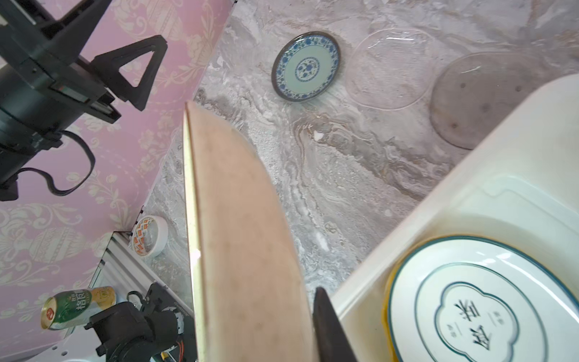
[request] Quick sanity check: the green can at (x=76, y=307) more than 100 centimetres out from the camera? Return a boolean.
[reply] false
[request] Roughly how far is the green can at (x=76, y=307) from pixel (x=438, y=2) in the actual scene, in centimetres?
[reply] ~88.5 centimetres
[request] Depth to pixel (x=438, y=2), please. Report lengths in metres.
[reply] Somewhere near 0.411 metres.
